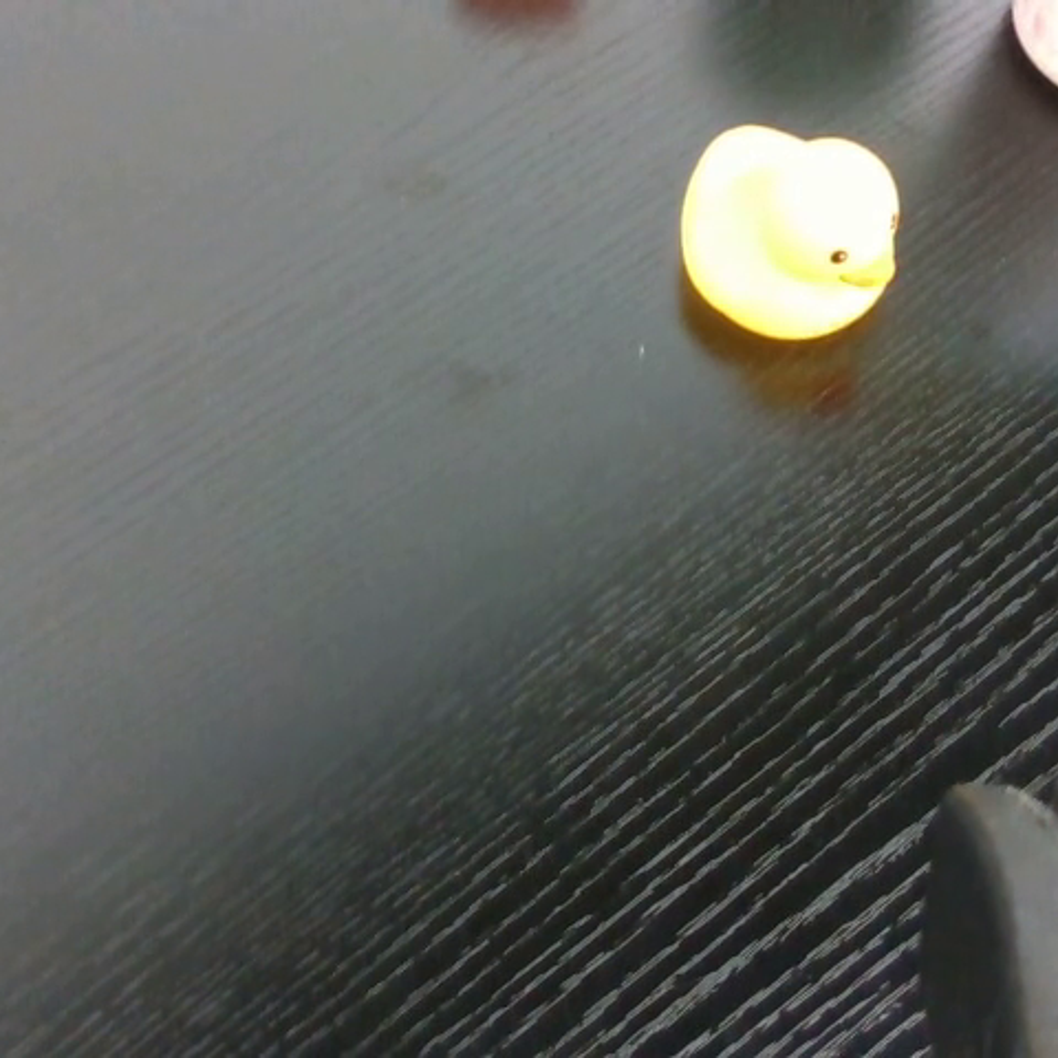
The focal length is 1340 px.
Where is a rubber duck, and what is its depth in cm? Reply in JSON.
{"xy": [787, 228], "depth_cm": 28.5}
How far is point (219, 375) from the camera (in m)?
0.321
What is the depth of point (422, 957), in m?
0.262
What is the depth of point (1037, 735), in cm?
27.1
